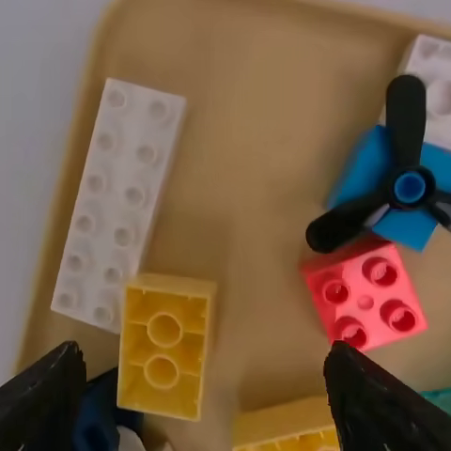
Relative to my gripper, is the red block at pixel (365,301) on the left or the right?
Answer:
right
